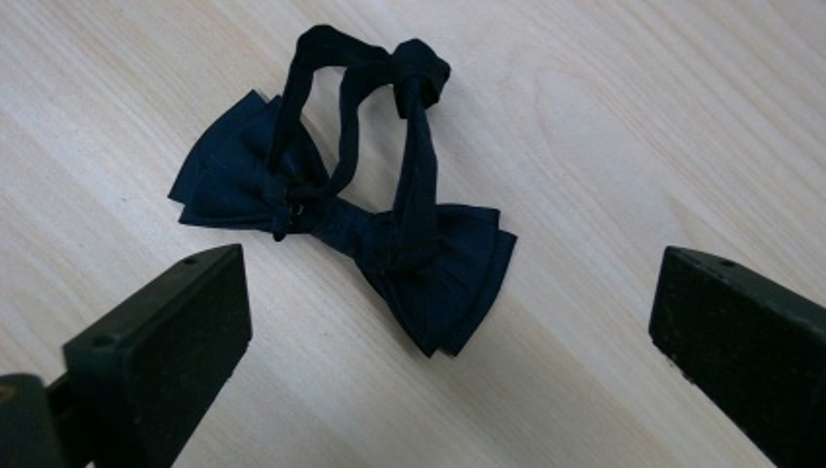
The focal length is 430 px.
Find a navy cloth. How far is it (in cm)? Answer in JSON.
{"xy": [429, 248], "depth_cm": 13.7}
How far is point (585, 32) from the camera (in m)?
0.163
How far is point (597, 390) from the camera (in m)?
0.158
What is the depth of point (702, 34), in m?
0.165
